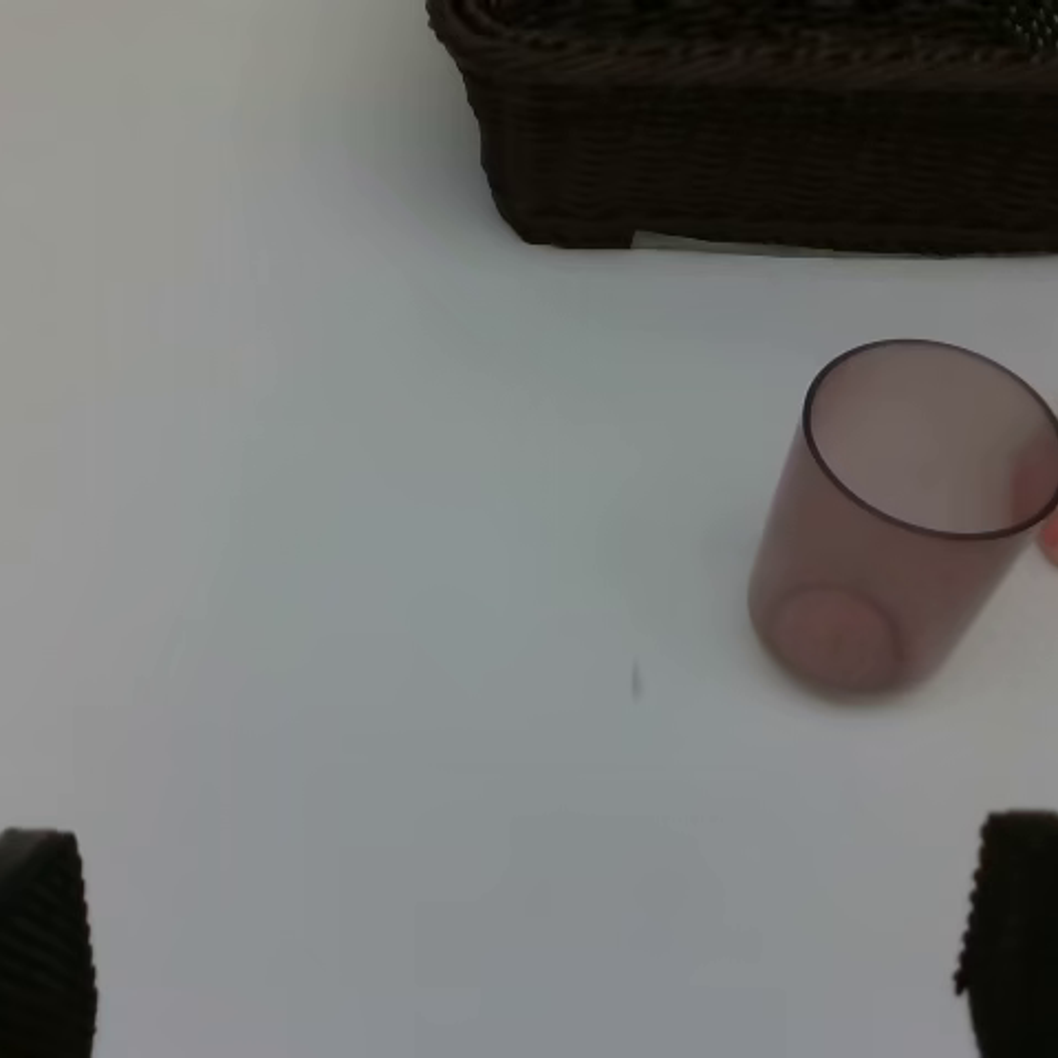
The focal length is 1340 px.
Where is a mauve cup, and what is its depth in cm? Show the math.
Location: (929, 461)
Edges: (857, 690), (966, 350)
Size in pixels = √((966 − 857)² + (690 − 350)²) = 357 px
Actual size ≈ 11.0 cm
Depth = focal length × actual size / size in pixels = 1340 × 11.0 / 357 = 41.3 cm
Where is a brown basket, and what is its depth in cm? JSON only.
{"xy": [884, 126], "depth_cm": 49.0}
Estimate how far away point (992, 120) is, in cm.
48.5
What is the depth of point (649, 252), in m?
0.565
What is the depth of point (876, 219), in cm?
53.9
